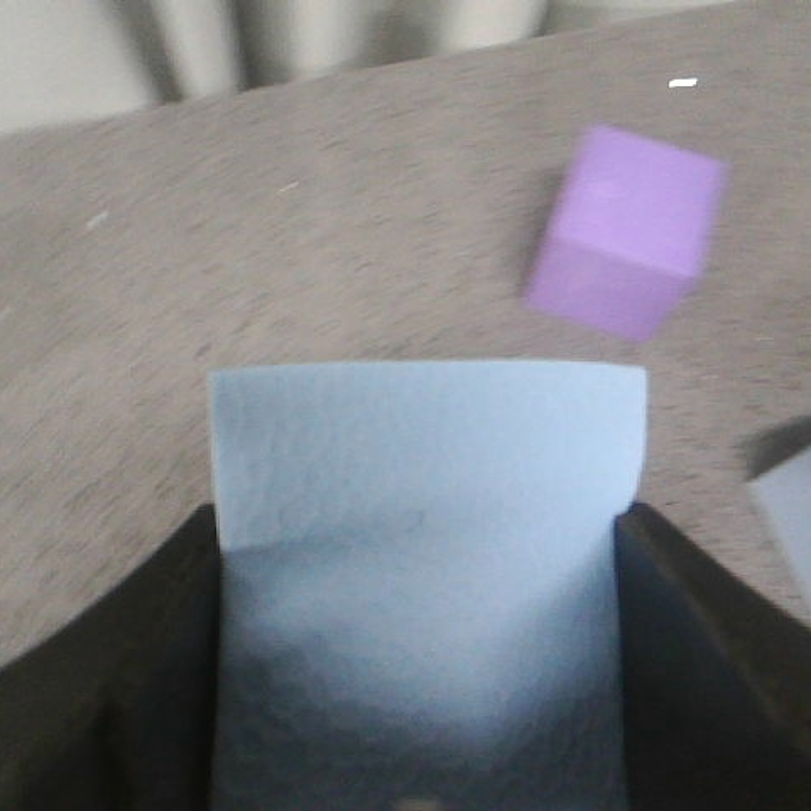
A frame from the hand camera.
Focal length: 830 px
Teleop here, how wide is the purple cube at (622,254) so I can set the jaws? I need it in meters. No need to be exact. 0.06 m.
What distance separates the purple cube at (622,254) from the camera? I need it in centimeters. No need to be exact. 33 cm.
